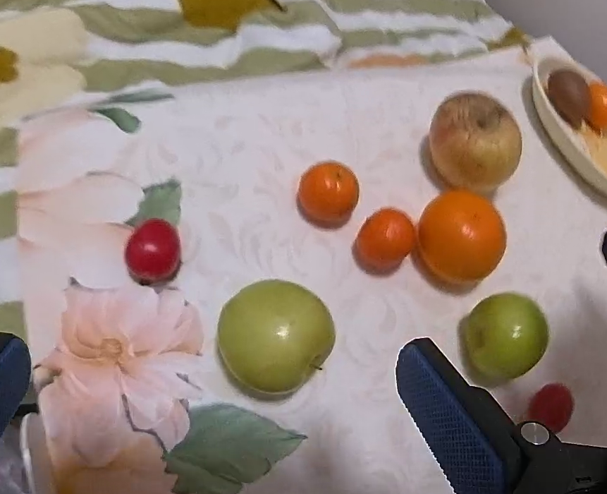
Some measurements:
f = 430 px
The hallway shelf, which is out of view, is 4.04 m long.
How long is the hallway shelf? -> 4.04 m
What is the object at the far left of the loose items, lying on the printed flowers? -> It is a small, round, shiny red item that looks like a radish or a small fruit.
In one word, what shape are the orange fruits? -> Round
Depth reading at the green apple at (277, 334)? No need to be exact. -> 19 cm
How far away from the viewer does the surface at (260, 136) sit? No need to be exact. -> 29 cm
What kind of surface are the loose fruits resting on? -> A floral-patterned cloth
